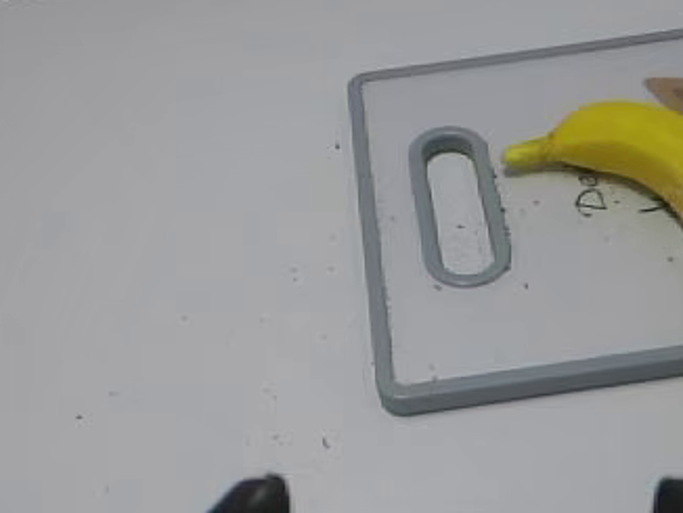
What's the z-distance of pixel 566,292 from the camera (m)?

0.453 m

How far back is pixel 5,405 relative to pixel 656,455, as seen by the camera (m)?

0.067 m

Give the depth of pixel 189,103 relative to the camera. (in m)

0.594 m

